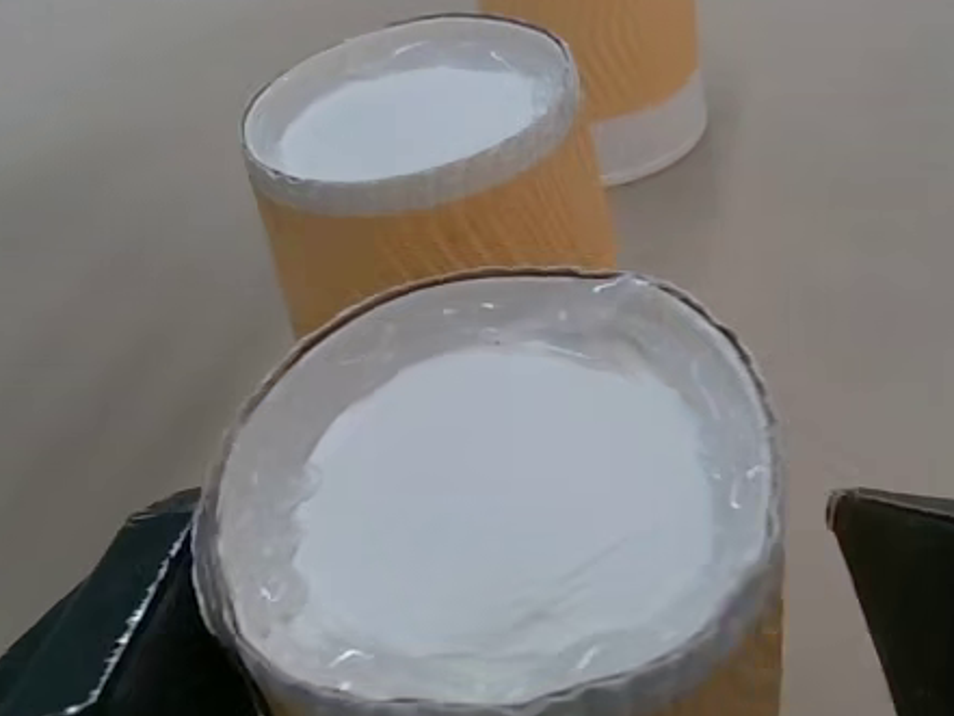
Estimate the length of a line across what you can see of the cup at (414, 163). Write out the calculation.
Actual span ≈ 5.1 cm
Opposite edges: (259, 199), (584, 126)
Span in pixels = √((584 − 259)² + (199 − 126)²) = 333 px
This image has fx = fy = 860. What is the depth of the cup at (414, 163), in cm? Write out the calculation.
Distance = focal length × actual span / span in pixels = 860 × 5.1 / 333 = 13.2 cm
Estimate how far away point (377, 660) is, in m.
0.07
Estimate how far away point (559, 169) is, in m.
0.13
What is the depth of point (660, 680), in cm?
6.4
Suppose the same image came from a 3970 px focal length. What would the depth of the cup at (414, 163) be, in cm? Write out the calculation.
Distance = focal length × actual span / span in pixels = 3970 × 5.1 / 333 = 60.8 cm
